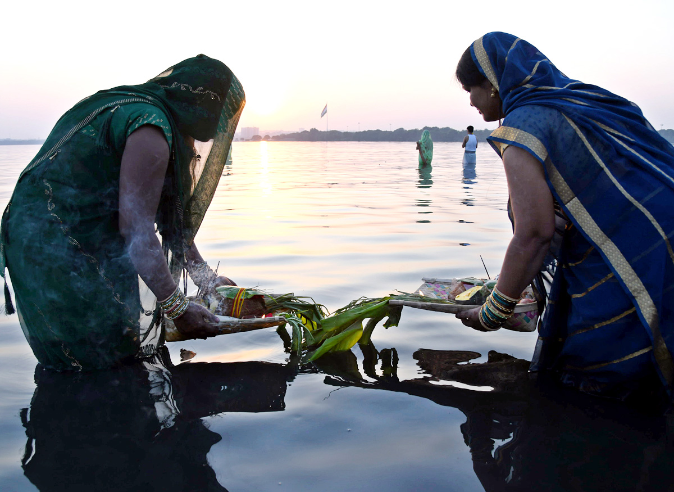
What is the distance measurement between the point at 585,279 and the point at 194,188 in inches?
82.0

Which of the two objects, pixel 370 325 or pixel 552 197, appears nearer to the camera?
pixel 552 197

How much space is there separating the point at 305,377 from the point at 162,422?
775 mm

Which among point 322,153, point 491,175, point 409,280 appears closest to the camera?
point 409,280

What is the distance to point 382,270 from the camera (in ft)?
15.6

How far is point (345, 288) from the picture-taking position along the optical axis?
14.1 feet

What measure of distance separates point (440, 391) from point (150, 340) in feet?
5.22

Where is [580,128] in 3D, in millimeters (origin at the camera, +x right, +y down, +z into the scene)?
(1031, -497, 2178)

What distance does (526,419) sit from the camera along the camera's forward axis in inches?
88.0

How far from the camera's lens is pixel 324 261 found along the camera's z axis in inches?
200

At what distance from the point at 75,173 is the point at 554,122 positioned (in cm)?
214

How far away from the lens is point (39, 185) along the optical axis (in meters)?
2.37

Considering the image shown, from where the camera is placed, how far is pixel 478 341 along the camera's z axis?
10.6 feet

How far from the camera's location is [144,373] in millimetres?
2672

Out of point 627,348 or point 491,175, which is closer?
point 627,348

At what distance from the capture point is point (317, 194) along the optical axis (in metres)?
10.8

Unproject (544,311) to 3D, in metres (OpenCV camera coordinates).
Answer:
(1.04, 0.33, 2.58)

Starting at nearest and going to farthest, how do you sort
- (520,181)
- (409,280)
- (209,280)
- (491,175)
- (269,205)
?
(520,181)
(209,280)
(409,280)
(269,205)
(491,175)

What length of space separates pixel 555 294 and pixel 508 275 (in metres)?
0.31

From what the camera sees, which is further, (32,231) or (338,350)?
(338,350)

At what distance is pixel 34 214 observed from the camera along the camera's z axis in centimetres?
238

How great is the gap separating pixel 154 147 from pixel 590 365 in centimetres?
221

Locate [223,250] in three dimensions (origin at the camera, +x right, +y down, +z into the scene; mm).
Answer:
(-1238, 49, 5625)
